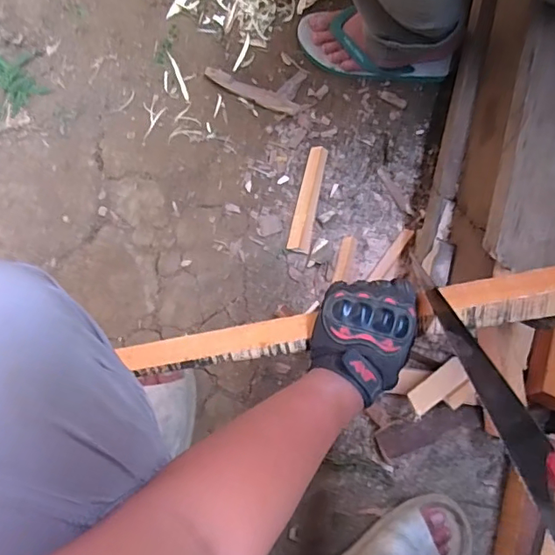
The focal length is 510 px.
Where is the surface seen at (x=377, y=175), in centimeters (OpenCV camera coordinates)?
(16.7, -16.9, 84.6)

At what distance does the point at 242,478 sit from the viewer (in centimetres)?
33.2

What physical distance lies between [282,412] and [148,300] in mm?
438

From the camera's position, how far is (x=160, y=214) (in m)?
0.819

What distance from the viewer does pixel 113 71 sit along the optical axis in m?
0.882

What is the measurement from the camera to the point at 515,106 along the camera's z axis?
0.642 meters

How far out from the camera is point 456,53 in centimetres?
86.6

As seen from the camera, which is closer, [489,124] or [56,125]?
[489,124]

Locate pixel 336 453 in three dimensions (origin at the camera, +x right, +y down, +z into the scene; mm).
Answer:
(87, 259, 751)

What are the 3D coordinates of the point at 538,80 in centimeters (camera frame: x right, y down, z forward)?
(32.8, -24.7, 64.0)

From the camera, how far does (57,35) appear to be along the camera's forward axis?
2.936 ft

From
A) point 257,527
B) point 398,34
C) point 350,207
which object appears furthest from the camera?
point 350,207

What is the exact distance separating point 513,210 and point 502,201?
1.8 cm

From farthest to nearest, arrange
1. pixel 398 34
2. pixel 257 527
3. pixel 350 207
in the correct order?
1. pixel 350 207
2. pixel 398 34
3. pixel 257 527

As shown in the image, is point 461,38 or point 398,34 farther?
point 461,38

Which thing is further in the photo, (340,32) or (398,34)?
(340,32)

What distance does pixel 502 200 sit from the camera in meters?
0.603

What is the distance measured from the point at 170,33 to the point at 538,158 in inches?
24.88

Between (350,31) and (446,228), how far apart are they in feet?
1.213

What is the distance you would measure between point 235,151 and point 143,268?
0.808 feet

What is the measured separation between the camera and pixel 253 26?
881 millimetres

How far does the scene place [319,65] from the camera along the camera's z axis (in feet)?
2.837

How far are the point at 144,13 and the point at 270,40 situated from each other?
223 millimetres
